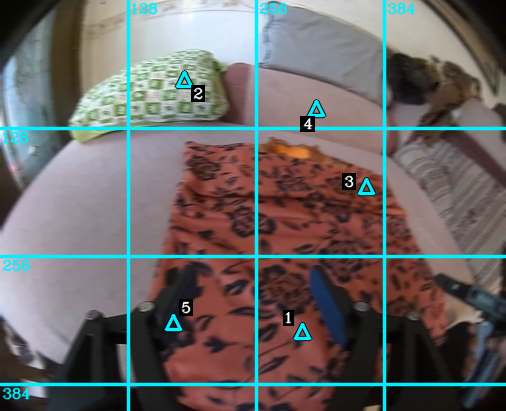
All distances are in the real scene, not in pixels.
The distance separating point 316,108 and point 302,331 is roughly 68.9 cm.
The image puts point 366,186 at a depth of 40.5 cm.
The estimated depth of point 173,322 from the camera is 6.9 cm.
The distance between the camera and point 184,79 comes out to 44.2 cm.
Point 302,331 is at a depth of 17.1 cm.
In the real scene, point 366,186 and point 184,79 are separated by 57.4 cm, point to point.
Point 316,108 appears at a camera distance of 60.2 cm.
